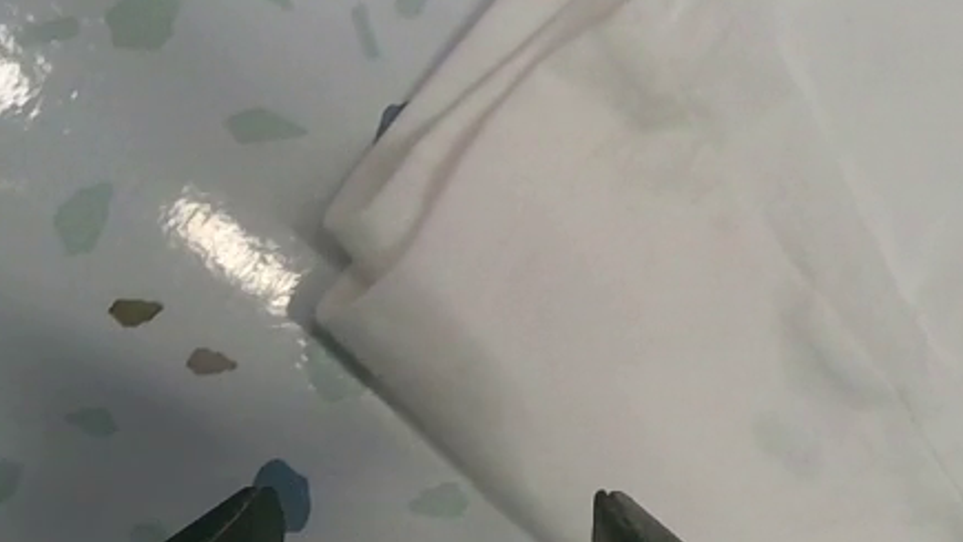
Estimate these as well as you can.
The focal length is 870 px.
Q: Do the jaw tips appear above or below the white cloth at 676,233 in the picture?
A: In the picture, the jaw tips are below the white cloth at 676,233.
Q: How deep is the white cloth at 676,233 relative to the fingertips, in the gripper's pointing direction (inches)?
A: About 3.3in, forward only.
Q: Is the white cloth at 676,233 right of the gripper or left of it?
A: right
